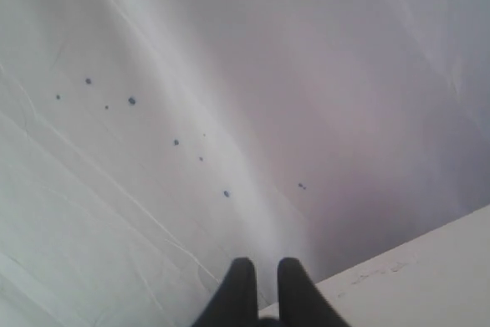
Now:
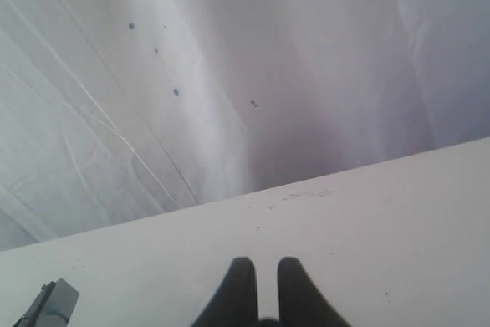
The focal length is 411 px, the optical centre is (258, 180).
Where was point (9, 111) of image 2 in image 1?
[85, 246]
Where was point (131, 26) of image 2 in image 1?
[176, 142]
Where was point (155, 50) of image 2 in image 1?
[200, 158]
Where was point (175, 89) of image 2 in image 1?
[224, 191]
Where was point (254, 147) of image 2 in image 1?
[315, 233]
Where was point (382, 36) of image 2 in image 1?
[415, 87]
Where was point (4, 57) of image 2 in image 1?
[76, 197]
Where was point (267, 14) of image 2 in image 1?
[293, 98]
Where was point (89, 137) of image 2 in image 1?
[156, 257]
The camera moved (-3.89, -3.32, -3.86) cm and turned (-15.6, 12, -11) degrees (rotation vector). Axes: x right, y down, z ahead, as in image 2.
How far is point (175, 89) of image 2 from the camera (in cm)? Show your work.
In image 1: (224, 191)
Lens distortion: small
With the camera's turn undone = (224, 191) rotated by (15.6, -12, 11) degrees = (141, 59)
Disparity in x = 141 - 175 = -34 px
Pixels from centre = 141 - 258 = -117 px
Depth = (focal length × move right - pixels from centre × move ahead) / disparity = (411 × (-3.89) - (-117) × (-3.86)) / (-34) = (-1598.79 - 451.62) / (-34) = -2050.41 / (-34) = 60.3 cm
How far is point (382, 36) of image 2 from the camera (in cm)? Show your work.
In image 1: (415, 87)
Lens distortion: small
With the camera's turn undone = (415, 87) rotated by (15.6, -12, 11) degrees = (358, -5)
Disparity in y = -5 - 36 = -41 px
Pixels from centre = -5 - 180 = -185 px
Depth = (focal length × move down - pixels from centre × move ahead) / disparity = (411 × (-3.32) - (-185) × (-3.86)) / (-41) = (-1364.52 - 714.1) / (-41) = -2078.62 / (-41) = 50.7 cm
